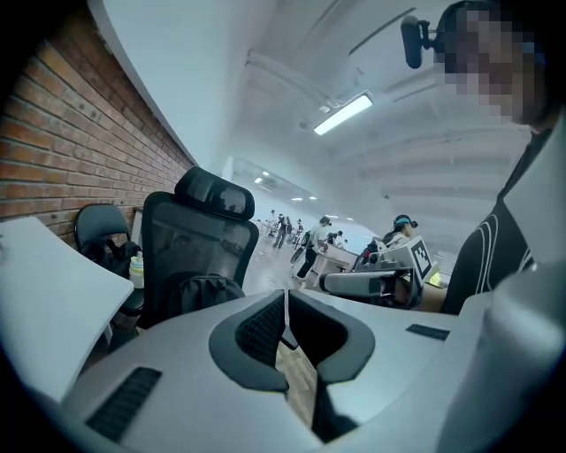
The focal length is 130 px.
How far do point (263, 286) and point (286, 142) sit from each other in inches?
121.17

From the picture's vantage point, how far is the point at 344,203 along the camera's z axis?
3.774 meters

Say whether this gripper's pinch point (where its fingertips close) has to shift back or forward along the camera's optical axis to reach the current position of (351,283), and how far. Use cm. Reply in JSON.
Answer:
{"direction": "forward", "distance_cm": 3.2}

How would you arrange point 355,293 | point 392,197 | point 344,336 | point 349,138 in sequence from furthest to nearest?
1. point 392,197
2. point 349,138
3. point 355,293
4. point 344,336

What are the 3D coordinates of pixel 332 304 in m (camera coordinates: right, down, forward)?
(0.031, 0.050, 0.074)

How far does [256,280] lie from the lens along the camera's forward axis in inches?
84.48

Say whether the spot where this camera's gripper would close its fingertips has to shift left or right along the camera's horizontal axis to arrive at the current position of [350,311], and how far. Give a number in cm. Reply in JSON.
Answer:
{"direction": "right", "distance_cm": 3.0}

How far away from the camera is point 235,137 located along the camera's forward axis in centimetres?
250.0

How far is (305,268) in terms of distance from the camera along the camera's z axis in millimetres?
3037

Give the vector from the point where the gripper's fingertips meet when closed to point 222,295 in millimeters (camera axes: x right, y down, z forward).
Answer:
(-192, 159, 244)

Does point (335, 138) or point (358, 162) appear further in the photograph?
point (358, 162)

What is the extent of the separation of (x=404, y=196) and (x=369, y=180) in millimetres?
1239

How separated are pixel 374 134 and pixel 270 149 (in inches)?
88.96

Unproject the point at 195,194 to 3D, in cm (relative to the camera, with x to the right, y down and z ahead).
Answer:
(-34.2, -12.1, 45.3)

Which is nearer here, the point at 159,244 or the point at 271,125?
the point at 159,244

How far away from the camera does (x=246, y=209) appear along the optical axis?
61.3 centimetres

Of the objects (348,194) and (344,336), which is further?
(348,194)

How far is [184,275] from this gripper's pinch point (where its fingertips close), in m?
0.541

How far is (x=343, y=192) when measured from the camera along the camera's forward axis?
3668 millimetres

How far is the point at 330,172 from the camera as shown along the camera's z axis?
339.6 cm

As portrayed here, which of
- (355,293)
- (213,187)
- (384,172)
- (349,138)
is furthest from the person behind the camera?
(384,172)

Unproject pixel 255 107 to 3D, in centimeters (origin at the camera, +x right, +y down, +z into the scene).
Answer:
(-55.8, -231.5, 208.0)

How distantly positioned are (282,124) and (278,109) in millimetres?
422

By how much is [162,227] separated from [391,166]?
4185 millimetres

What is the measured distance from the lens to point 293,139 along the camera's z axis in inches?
112.60

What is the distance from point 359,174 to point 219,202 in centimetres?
424.8

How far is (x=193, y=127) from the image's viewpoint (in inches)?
38.26
